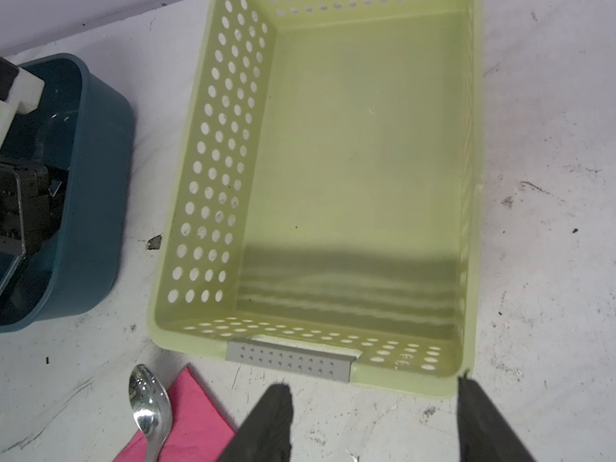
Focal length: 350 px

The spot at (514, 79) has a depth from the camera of 259 millimetres.
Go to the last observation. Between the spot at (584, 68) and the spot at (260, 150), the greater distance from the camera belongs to the spot at (260, 150).
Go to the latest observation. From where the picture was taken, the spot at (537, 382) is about 229 millimetres away.
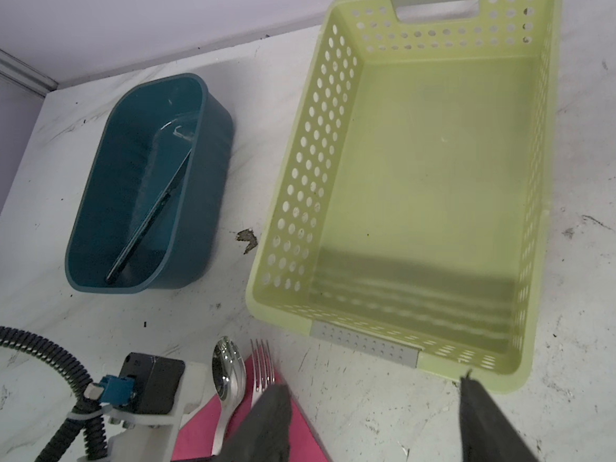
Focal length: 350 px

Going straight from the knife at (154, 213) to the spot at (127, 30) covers 312 millimetres.
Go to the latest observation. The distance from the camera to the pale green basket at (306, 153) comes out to 335 millimetres.
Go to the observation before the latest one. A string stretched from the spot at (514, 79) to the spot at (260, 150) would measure 232 millimetres.
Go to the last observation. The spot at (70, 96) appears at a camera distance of 706 millimetres.
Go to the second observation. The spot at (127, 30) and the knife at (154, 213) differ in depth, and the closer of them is the knife at (154, 213).
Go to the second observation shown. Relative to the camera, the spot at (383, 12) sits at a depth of 323 millimetres.
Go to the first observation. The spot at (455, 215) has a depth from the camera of 263 millimetres.
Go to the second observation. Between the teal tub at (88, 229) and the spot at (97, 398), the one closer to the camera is the spot at (97, 398).
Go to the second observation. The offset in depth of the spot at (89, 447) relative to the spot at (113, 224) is -262 millimetres.
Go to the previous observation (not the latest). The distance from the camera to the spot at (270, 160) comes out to 339 millimetres.
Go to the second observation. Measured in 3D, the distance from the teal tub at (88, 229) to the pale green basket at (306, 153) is 302 millimetres.
